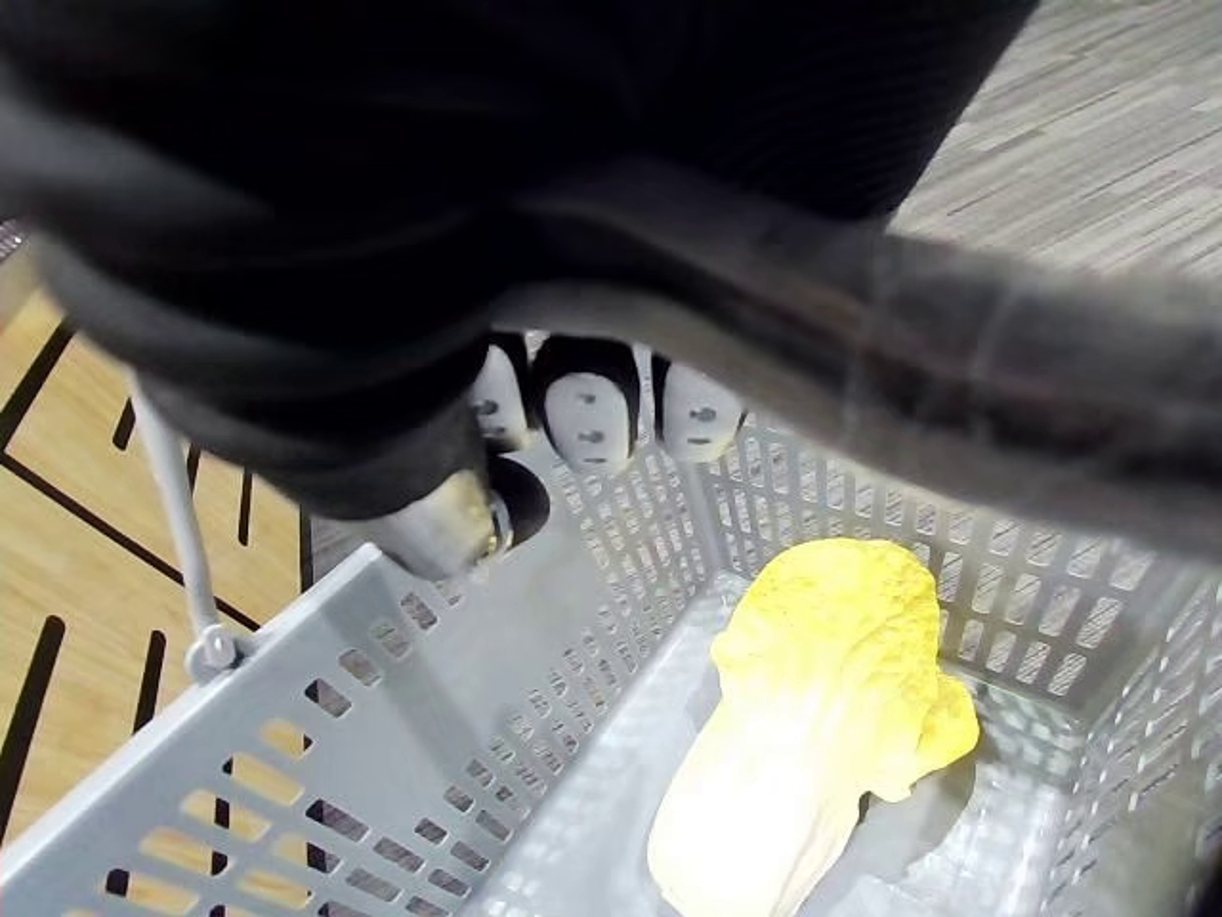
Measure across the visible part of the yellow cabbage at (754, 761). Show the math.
Real size ≈ 16.9 cm
Edge pixels: (648, 859), (937, 595)
Size in pixels = sqrt((937 - 648)^2 + (859 - 595)^2) = 391 px
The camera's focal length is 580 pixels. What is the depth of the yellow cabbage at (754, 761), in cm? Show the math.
Distance from the camera = focal length * real size / size in pixels = 580 * 16.9 / 391 = 25.1 cm
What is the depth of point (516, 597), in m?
0.249
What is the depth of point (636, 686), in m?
0.333
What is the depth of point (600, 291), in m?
0.066
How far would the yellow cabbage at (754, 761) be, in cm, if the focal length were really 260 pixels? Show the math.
Distance from the camera = focal length * real size / size in pixels = 260 * 16.9 / 391 = 11.2 cm
